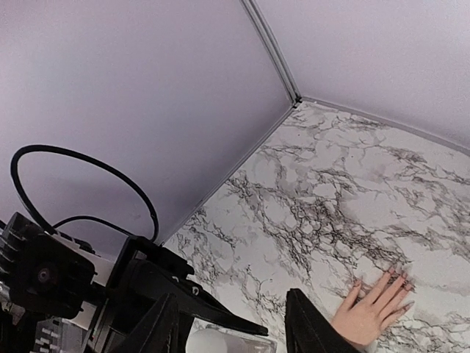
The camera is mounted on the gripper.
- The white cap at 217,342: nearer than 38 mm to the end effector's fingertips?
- Yes.
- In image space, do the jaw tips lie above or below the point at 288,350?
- Above.
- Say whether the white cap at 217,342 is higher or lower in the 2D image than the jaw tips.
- Lower.
